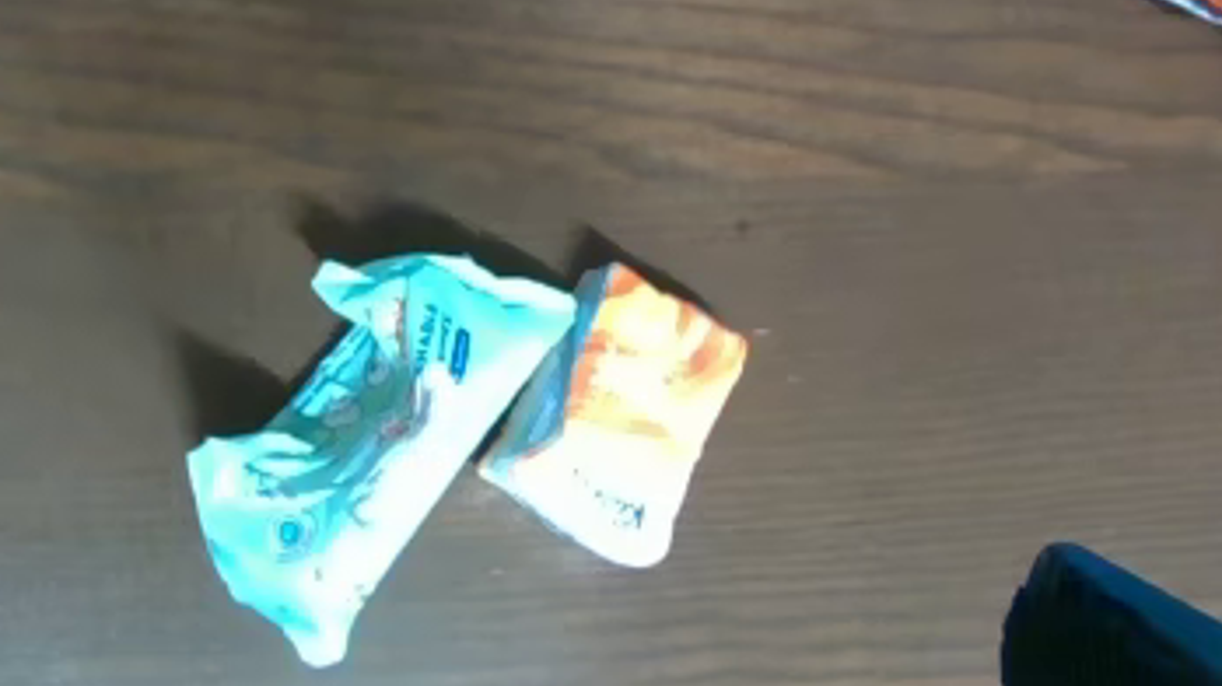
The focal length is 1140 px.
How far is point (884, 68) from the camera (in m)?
0.412
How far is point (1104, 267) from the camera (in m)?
0.410
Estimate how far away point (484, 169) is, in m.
0.368
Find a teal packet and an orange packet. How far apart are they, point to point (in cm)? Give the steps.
Teal packet: at (365, 446), depth ≈ 30.0 cm
Orange packet: at (625, 407), depth ≈ 32.2 cm
Offset in the image plane ≈ 7.2 cm
Depth offset = 32.2 - 30.0 = 2.2 cm
Total distance = √(offset in the image plane² + depth offset²) = √(7.2² + 2.2²) = 7.5 cm
